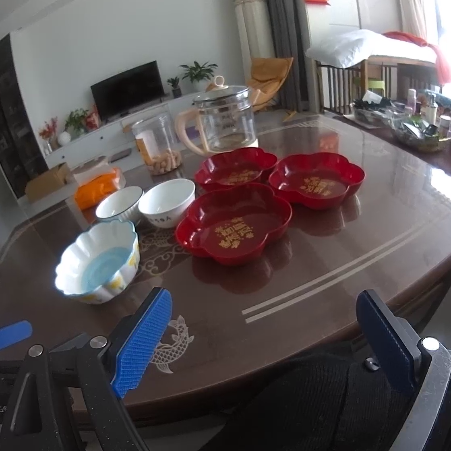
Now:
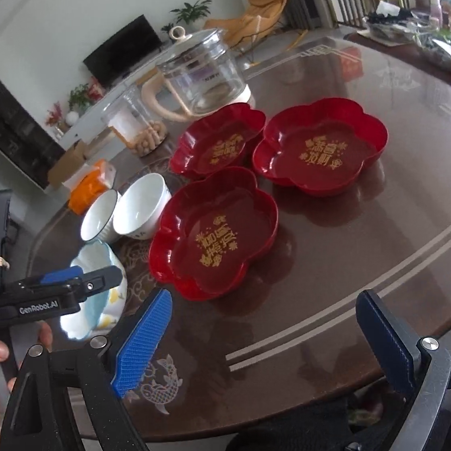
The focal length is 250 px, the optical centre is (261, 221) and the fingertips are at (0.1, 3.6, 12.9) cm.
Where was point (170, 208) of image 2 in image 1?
[197, 204]
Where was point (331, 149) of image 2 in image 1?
[323, 185]
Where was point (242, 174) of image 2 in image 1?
[261, 188]
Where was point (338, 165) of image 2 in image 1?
[328, 193]
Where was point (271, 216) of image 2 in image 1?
[283, 215]
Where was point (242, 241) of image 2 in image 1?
[257, 232]
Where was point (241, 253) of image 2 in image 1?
[256, 239]
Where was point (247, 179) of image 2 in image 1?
[266, 191]
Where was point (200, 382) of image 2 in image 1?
[214, 336]
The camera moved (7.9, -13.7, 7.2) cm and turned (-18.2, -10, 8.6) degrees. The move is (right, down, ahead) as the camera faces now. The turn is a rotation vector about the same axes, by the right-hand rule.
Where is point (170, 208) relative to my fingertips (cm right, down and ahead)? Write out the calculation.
In image 1: (197, 204)
Lens distortion: small
With the camera's turn undone = (197, 204) rotated by (18.2, 10, -8.6) degrees = (231, 129)
Disparity in y = 129 - 208 = -79 px
Pixels from centre = 129 - 221 = -92 px
Depth = (focal length * move down - pixels from centre * move ahead) / disparity = (250 * (-13.7) - (-92) * 7.2) / (-79) = (-3425 - (-662.4)) / (-79) = -2762.6 / (-79) = 35.0 cm
Right of the camera ~ -13.2 cm
Down from the camera ~ -2.0 cm
From the fingertips = (right, down, depth) - fingertips = (-13.2, -2.0, 35.0) - (0.1, 3.6, 12.9) = (-13.3, -5.6, 22.1) cm
Between the fingers? no
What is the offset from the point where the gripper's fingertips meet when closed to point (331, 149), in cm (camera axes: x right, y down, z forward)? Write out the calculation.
In image 1: (323, 185)
Lens distortion: small
With the camera's turn undone = (323, 185) rotated by (18.2, 10, -8.6) degrees = (368, 77)
Disparity in y = 77 - 149 = -72 px
Pixels from centre = 77 - 221 = -144 px
Depth = (focal length * move down - pixels from centre * move ahead) / disparity = (250 * (-13.7) - (-144) * 7.2) / (-72) = (-3425 - (-1036.8)) / (-72) = -2388.2 / (-72) = 33.2 cm
Right of the camera ~ 9.9 cm
Down from the camera ~ -10.1 cm
From the fingertips = (right, down, depth) - fingertips = (9.9, -10.1, 33.2) - (0.1, 3.6, 12.9) = (9.8, -13.7, 20.3) cm
Between the fingers? no
